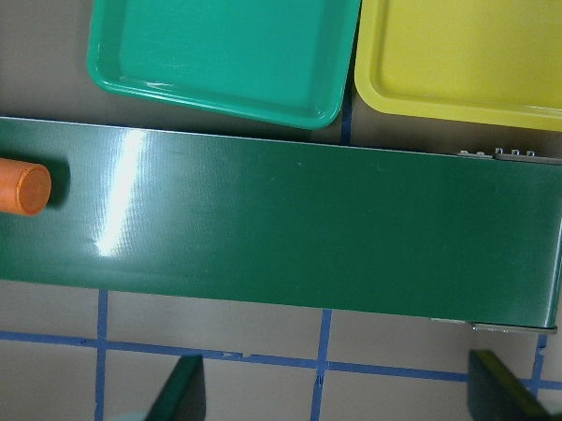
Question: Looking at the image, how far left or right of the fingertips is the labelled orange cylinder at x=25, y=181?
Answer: 24.6 cm left

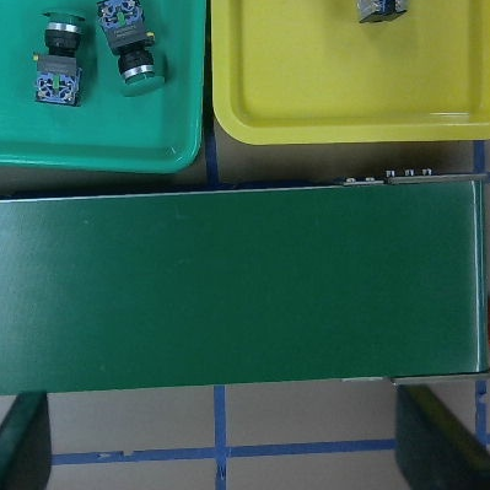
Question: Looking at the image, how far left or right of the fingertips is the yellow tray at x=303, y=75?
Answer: 9.7 cm right

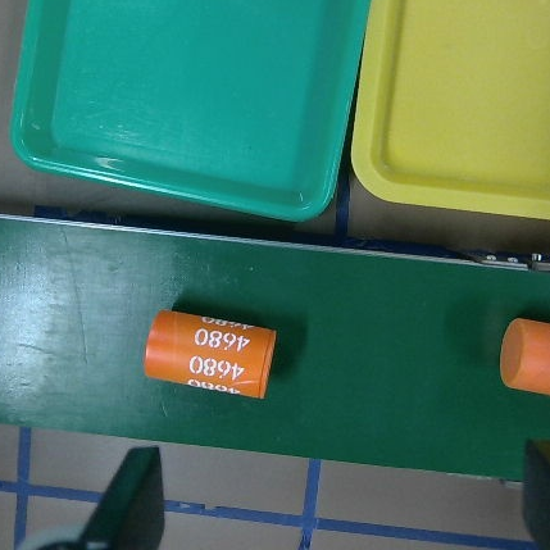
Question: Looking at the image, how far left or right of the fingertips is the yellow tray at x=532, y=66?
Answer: 16.8 cm right

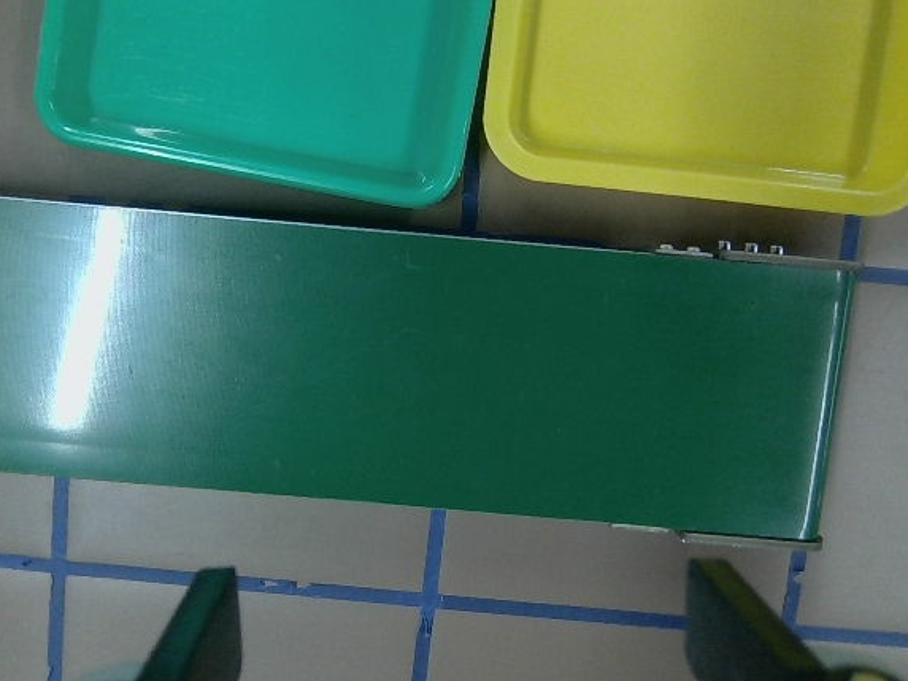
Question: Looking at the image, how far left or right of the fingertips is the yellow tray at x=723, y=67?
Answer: 17.8 cm right

